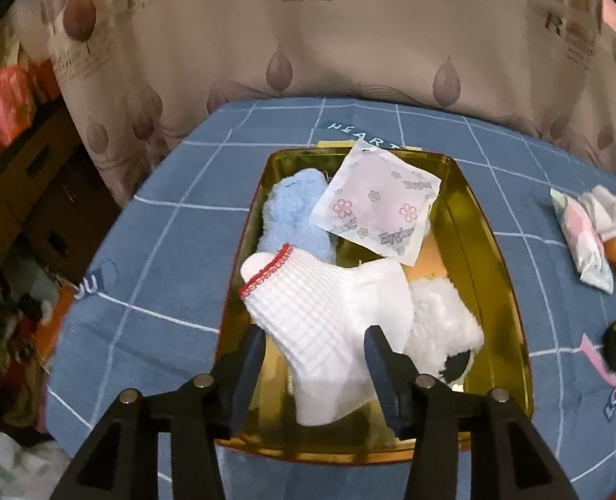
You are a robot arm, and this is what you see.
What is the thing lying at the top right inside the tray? It is a whitish-pink square packet with small flowers printed on it.
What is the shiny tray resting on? The tray is on a table covered with a blue cloth with white lines.
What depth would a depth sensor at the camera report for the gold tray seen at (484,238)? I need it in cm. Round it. Roughly 16 centimeters.
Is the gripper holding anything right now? No, nothing
